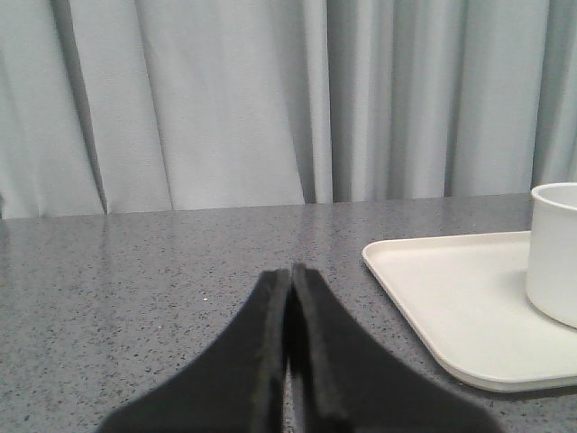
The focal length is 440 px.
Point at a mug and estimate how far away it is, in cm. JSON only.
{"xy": [555, 253], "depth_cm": 30.5}
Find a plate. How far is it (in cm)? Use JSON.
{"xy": [451, 298], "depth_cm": 35.9}
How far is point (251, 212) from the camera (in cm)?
61.3
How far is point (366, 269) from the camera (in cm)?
42.1
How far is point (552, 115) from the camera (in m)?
0.667
